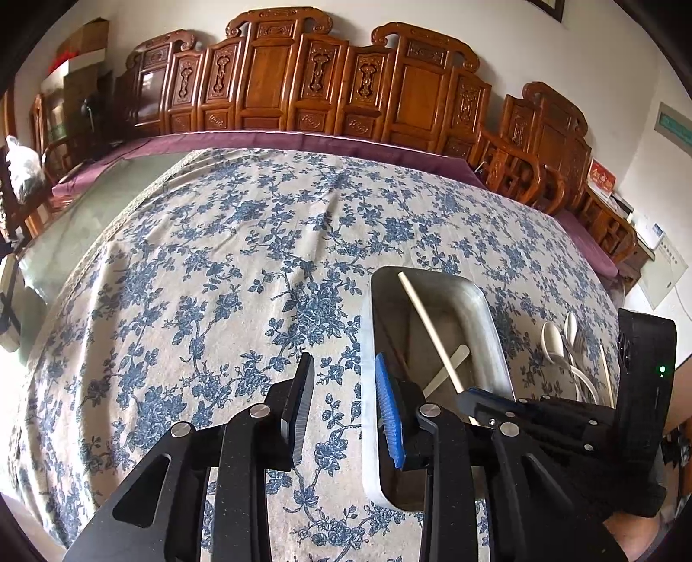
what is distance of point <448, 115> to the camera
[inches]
38.4

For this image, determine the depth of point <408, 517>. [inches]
6.0

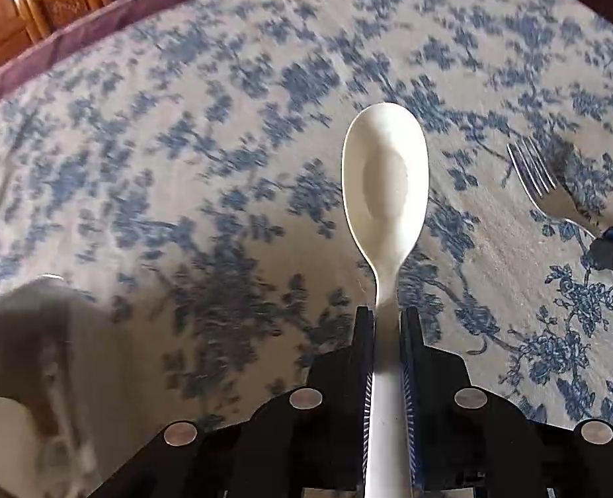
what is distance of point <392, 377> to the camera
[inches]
4.7

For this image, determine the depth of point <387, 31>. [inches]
13.6

